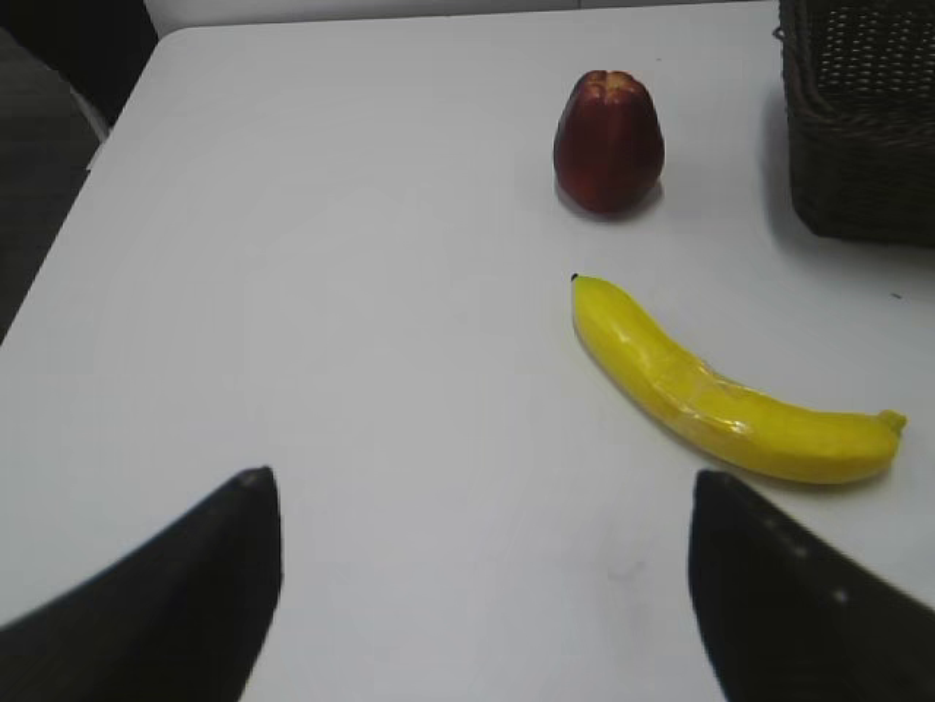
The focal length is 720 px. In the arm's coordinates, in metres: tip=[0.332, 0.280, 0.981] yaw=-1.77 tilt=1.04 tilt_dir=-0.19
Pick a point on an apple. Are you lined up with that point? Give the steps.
Apple: pixel (607, 141)
Spot straight below the gripper: below the image
Gap right in the image ≈ 0.081 m
Gap up in the image ≈ 0.330 m
Image right, in the arm's axes = (cos(yaw), sin(yaw)) = (cos(-1.77), sin(-1.77)) = (-0.198, -0.980)
Image up, in the arm's axes = (-sin(yaw), cos(yaw)) = (0.980, -0.198)
Move = gap right × image right + gap up × image up = 0.081 × (-0.198, -0.980) + 0.330 × (0.980, -0.198) = (0.307, -0.145) m
New position = tip + move = (0.332, 0.280) + (0.307, -0.145) = (0.639, 0.135) m
Length of the move = √(0.307² + (-0.145)²) = 0.340 m
Lined up (within 0.02 m)? 0.340 ≥ 0.02, so no
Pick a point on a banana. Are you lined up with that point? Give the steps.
Banana: pixel (722, 402)
Spot straight below the gripper: below the image
Gap right in the image ≈ 0.122 m
Gap up in the image ≈ 0.147 m
Image right, in the arm's axes = (cos(yaw), sin(yaw)) = (cos(-1.77), sin(-1.77)) = (-0.198, -0.980)
Image up, in the arm's axes = (-sin(yaw), cos(yaw)) = (0.980, -0.198)
Move = gap right × image right + gap up × image up = 0.122 × (-0.198, -0.980) + 0.147 × (0.980, -0.198) = (0.120, -0.149) m
New position = tip + move = (0.332, 0.280) + (0.120, -0.149) = (0.452, 0.131) m
Length of the move = √(0.120² + (-0.149)²) = 0.191 m
Lined up (within 0.02 m)? 0.191 ≥ 0.02, so no
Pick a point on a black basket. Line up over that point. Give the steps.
Black basket: pixel (862, 126)
Spot straight below the gripper: below the image
Gap right in the image ≈ 0.208 m
Gap up in the image ≈ 0.283 m
Image right, in the arm's axes = (cos(yaw), sin(yaw)) = (cos(-1.77), sin(-1.77)) = (-0.198, -0.980)
Image up, in the arm's axes = (-sin(yaw), cos(yaw)) = (0.980, -0.198)
Move = gap right × image right + gap up × image up = 0.208 × (-0.198, -0.980) + 0.283 × (0.980, -0.198) = (0.236, -0.260) m
New position = tip + move = (0.332, 0.280) + (0.236, -0.260) = (0.568, 0.020) m
Length of the move = √(0.236² + (-0.260)²) = 0.351 m
Already lined up (within 0.02 m)? 0.351 ≥ 0.02, so no
